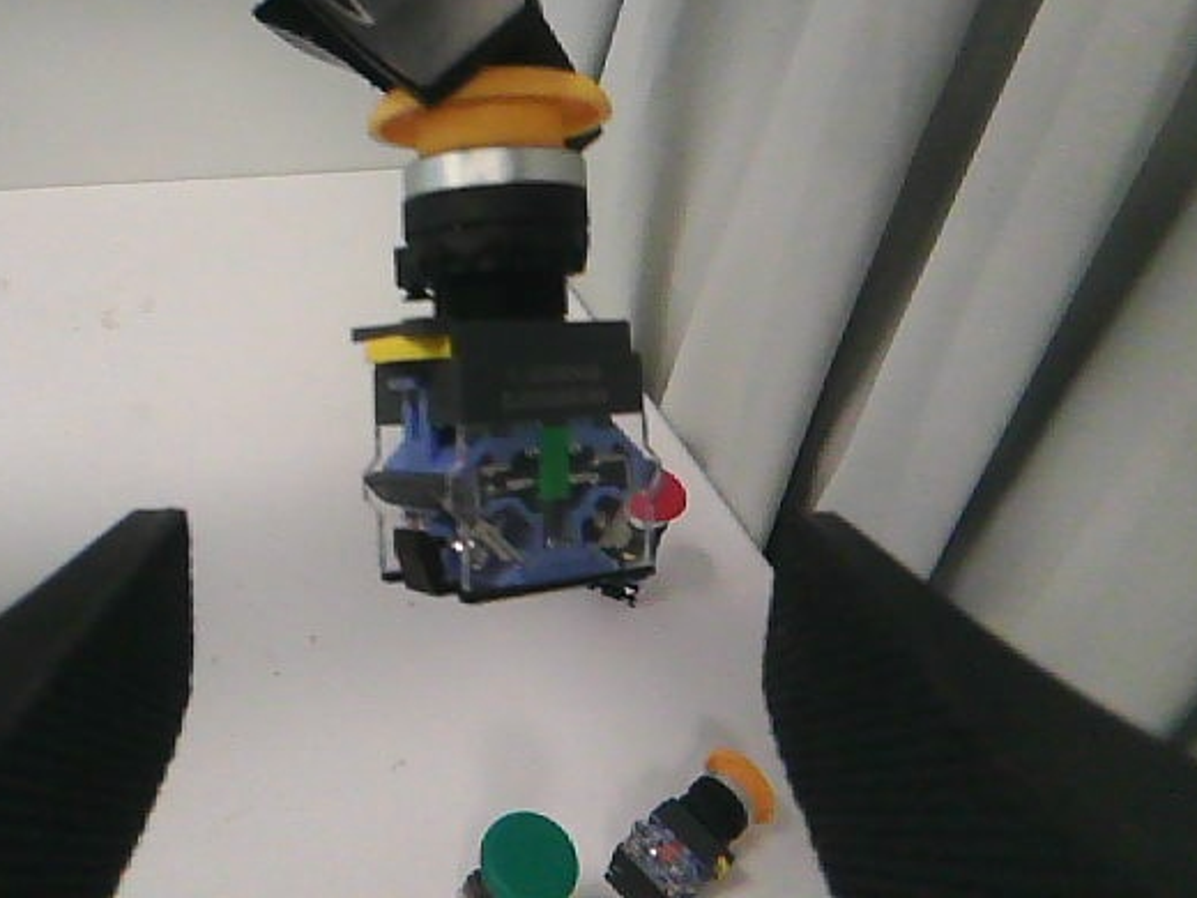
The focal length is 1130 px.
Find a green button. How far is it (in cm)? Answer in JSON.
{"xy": [530, 862], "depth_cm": 44.4}
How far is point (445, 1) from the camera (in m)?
0.18
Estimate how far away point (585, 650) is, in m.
0.61
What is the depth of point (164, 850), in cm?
49.4
